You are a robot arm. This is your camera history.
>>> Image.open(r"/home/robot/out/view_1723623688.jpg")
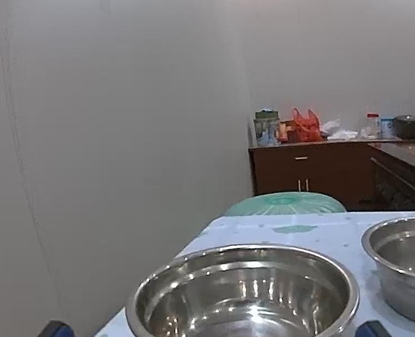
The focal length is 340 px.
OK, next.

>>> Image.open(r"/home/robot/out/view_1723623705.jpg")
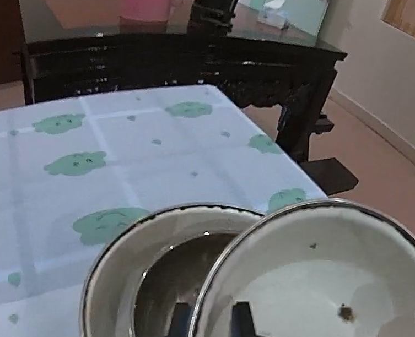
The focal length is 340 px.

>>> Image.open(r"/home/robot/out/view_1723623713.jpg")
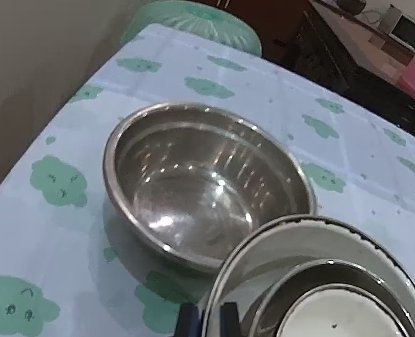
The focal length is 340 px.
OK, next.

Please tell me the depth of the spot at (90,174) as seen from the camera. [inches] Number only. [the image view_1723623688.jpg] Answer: 29.3
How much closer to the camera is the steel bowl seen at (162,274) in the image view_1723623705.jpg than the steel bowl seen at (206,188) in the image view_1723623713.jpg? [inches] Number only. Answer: 5.4
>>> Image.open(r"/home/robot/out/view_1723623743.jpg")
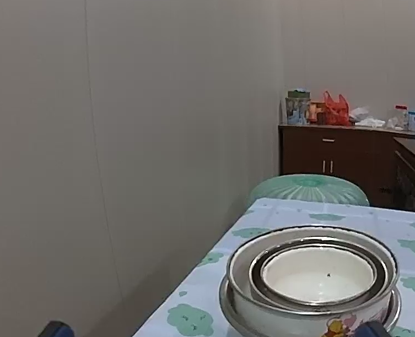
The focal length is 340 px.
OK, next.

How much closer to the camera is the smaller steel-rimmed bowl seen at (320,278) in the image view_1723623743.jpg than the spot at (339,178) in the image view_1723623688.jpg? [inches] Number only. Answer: 89.6
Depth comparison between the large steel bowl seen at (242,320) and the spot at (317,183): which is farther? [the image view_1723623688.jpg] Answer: spot at (317,183)
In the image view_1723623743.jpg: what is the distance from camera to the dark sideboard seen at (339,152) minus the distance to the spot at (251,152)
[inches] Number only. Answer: 29.5
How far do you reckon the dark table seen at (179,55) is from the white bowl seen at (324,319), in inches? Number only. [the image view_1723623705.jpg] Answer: 28.5
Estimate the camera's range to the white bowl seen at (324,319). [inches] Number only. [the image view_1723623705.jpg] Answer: 5.1
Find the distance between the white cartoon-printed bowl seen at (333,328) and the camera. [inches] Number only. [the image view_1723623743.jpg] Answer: 8.5
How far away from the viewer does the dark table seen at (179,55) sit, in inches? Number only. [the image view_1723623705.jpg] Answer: 30.0
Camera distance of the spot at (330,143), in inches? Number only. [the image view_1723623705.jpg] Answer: 89.9
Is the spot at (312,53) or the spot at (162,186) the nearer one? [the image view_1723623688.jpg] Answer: spot at (162,186)
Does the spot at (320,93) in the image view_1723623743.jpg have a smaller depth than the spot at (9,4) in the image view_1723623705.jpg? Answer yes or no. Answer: No.
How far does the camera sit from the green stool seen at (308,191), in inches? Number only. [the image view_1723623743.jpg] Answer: 51.2
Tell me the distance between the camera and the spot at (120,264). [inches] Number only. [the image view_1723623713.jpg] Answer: 9.6
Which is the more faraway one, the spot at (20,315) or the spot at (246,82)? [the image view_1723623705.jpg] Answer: spot at (246,82)
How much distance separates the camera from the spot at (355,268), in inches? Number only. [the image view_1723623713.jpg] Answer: 6.3
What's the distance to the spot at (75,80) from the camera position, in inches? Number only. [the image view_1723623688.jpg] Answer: 28.2
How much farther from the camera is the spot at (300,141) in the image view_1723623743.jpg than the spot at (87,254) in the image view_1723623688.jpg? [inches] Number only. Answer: 80.6
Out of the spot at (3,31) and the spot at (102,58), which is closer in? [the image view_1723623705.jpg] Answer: spot at (102,58)
